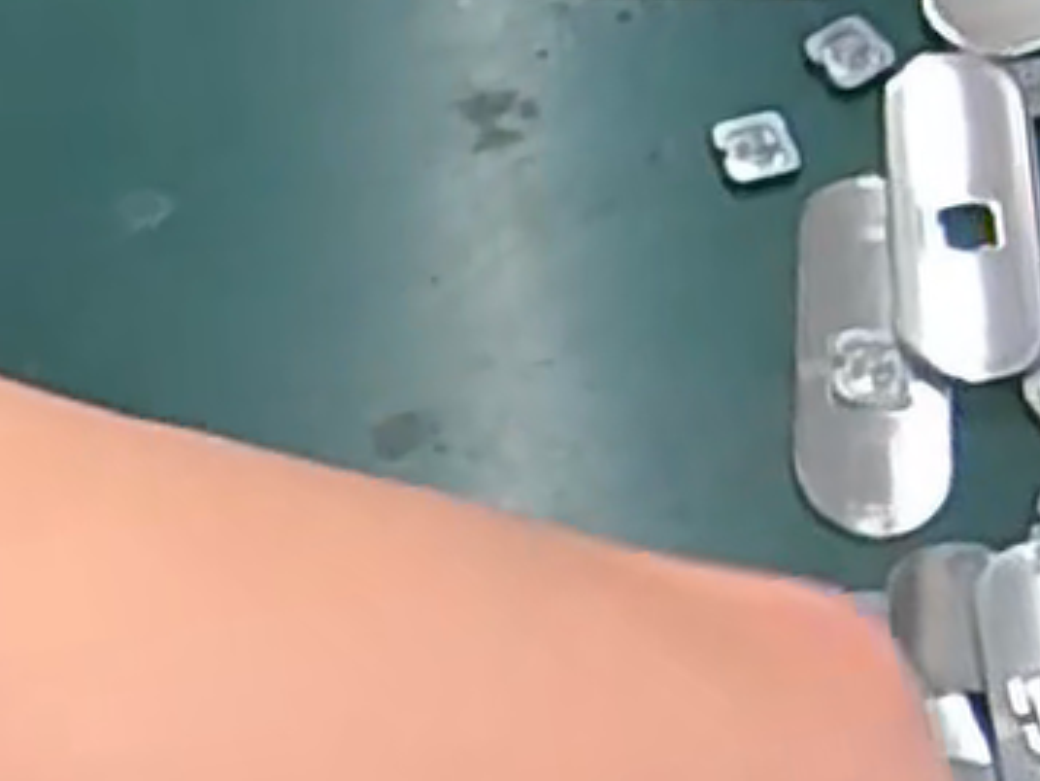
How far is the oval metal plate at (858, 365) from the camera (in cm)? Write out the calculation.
Edge pixels: (874, 175), (872, 539)
True size ≈ 4.6 cm
Size in the image = √((874 − 872)² + (539 − 175)²) = 364 px
Focal length ≈ 2020 px
Depth = focal length × true size / size in the image = 2020 × 4.6 / 364 = 25.5 cm
